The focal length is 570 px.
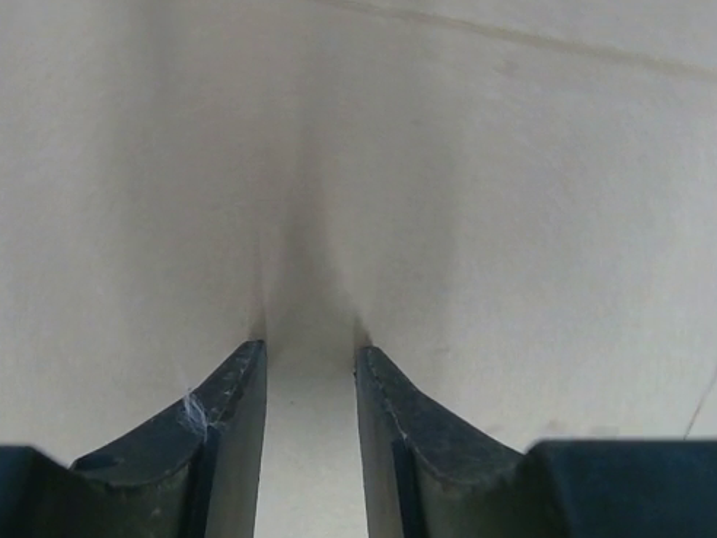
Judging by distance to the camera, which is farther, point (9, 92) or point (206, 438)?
point (9, 92)

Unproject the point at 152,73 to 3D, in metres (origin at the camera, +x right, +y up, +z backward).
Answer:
(-0.044, 0.042, -0.120)

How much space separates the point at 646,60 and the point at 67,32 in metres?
0.123

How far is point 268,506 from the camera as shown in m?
0.164

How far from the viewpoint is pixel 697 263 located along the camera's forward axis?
0.145m

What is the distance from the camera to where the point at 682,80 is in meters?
0.129

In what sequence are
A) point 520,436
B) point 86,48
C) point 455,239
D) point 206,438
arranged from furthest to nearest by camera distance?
1. point 520,436
2. point 455,239
3. point 86,48
4. point 206,438

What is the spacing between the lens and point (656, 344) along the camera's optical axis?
15.2cm

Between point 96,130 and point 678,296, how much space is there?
145 mm

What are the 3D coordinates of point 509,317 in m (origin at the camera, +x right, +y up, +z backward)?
(0.038, -0.012, -0.147)

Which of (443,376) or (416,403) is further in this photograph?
(443,376)

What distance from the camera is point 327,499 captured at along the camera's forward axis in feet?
0.538

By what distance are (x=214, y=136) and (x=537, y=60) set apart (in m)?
0.071

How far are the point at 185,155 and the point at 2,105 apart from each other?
0.041 meters

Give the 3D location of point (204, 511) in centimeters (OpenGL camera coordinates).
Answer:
(-1.8, -2.9, -6.6)

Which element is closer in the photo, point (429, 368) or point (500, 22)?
point (500, 22)

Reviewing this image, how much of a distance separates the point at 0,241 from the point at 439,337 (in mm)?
110

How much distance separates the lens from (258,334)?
5.66 inches

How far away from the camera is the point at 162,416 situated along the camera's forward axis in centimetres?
9.3

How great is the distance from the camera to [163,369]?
0.146 metres

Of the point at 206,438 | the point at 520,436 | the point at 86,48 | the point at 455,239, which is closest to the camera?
the point at 206,438

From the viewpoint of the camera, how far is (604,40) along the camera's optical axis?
0.125m

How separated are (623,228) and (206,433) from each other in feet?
0.354
